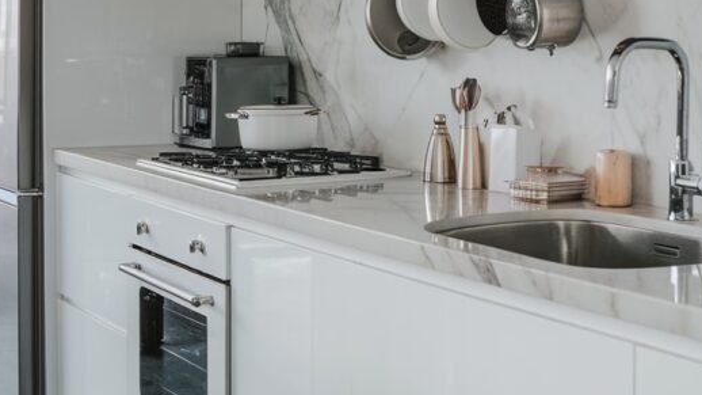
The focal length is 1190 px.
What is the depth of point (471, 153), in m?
2.600
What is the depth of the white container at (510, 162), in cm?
249.4
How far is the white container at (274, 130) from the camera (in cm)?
308.2
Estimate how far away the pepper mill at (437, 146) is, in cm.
270.7
